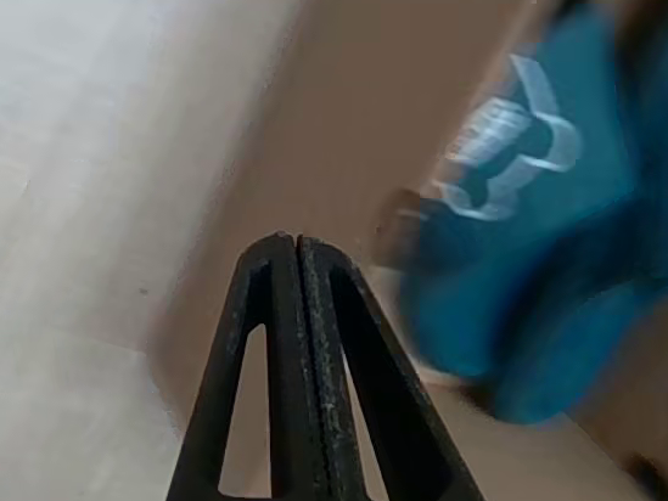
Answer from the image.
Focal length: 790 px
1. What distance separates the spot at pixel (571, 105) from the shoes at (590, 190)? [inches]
1.6 in.
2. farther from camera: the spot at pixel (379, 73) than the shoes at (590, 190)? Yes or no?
No.
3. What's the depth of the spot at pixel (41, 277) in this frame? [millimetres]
316 mm.
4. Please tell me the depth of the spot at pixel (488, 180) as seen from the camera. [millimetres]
361 mm.
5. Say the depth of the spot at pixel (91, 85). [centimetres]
28.6 cm.
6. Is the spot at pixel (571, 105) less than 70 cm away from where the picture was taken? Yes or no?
Yes.
